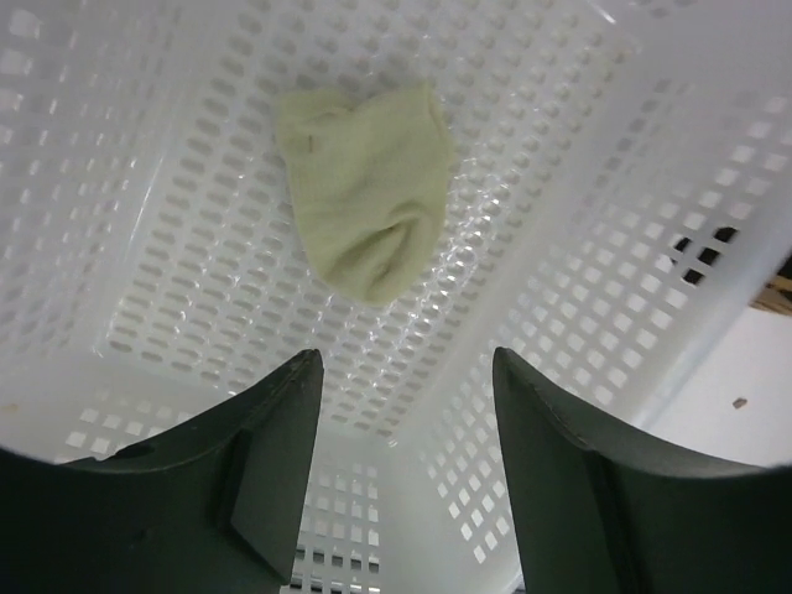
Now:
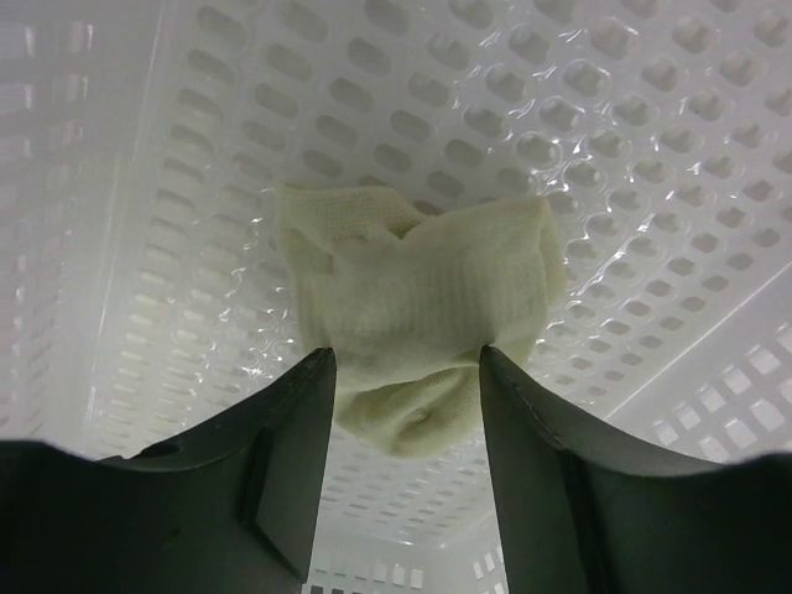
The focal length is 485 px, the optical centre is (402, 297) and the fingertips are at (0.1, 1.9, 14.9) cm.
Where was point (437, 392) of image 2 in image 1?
[392, 247]
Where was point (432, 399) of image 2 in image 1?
[389, 253]
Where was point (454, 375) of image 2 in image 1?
[400, 230]
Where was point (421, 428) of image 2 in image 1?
[385, 278]
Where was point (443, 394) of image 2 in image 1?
[396, 248]
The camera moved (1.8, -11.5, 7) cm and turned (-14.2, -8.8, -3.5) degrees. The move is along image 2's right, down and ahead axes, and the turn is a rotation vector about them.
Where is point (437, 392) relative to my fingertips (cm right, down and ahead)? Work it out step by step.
In image 1: (392, 247)
Lens distortion: small
Without the rotation = (392, 247) rotated by (14.2, 8.8, 3.5) degrees = (476, 120)
Parallax in y = 120 − 392 = -272 px
Pixels from centre = 120 − 297 = -177 px
Depth = (focal length × move down − pixels from centre × move ahead) / parallax = (485 × (-11.5) − (-177) × 7) / (-272) = (-5577.5 − (-1239)) / (-272) = -4338.5 / (-272) = 16.0 cm
Right of the camera = (x − centre x) × depth / focal length = (437 − 402) × 16.0 / 485 = 1.2 cm
Down from the camera = (y − centre y) × depth / focal length = (392 − 297) × 16.0 / 485 = 3.1 cm
Offset = (right, down, depth) − fingertips = (1.2, 3.1, 16.0) − (0.1, 1.9, 14.9) = (1.1, 1.2, 1.1) cm
Between the fingers? maybe
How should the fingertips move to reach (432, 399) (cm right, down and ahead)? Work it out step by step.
In image 1: (389, 253)
Lens distortion: small
Without the rotation = (389, 253) rotated by (14.2, 8.8, 3.5) degrees = (472, 127)
Parallax in y = 127 − 399 = -272 px
Pixels from centre = 127 − 297 = -170 px
Depth = (focal length × move down − pixels from centre × move ahead) / parallax = (485 × (-11.5) − (-170) × 7) / (-272) = (-5577.5 − (-1190)) / (-272) = -4387.5 / (-272) = 16.1 cm
Right of the camera = (x − centre x) × depth / focal length = (432 − 402) × 16.1 / 485 = 1.0 cm
Down from the camera = (y − centre y) × depth / focal length = (399 − 297) × 16.1 / 485 = 3.4 cm
Offset = (right, down, depth) − fingertips = (1.0, 3.4, 16.1) − (0.1, 1.9, 14.9) = (0.9, 1.5, 1.2) cm
Between the fingers? no
